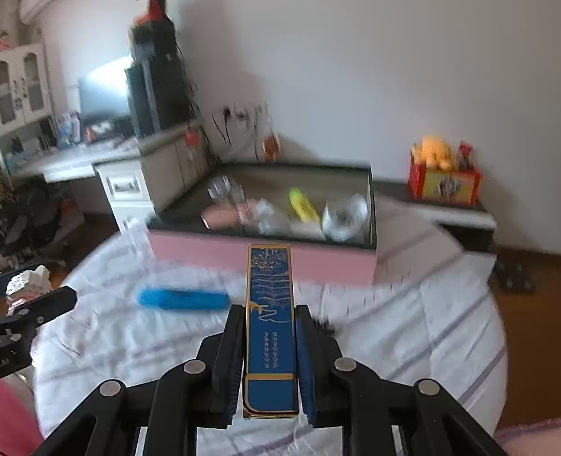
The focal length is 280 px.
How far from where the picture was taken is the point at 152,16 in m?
0.92

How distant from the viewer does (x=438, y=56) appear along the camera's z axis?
0.95m

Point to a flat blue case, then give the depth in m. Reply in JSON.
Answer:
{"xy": [271, 328], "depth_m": 0.098}

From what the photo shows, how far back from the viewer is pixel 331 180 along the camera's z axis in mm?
473

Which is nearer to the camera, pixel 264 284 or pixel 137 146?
pixel 264 284

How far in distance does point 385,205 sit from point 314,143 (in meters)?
0.98

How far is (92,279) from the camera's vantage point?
1.019 ft

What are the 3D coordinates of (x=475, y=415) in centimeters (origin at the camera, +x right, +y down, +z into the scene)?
(15.5, 14.2, 14.0)

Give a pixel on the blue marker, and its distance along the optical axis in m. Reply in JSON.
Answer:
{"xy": [182, 298], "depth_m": 0.269}

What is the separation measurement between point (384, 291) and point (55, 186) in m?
2.44

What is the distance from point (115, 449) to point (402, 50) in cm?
141.7

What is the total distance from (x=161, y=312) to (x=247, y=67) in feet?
4.22

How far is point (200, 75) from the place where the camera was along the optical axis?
127.3cm

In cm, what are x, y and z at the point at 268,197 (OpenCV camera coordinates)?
(-2.0, -5.1, 47.4)

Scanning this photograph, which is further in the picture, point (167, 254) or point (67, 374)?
point (167, 254)

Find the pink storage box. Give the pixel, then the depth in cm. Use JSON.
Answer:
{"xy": [333, 263], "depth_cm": 27.9}

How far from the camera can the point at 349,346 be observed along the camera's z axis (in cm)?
22.2

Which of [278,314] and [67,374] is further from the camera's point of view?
[67,374]

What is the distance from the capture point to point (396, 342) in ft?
0.71

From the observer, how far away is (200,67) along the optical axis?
1.25 m
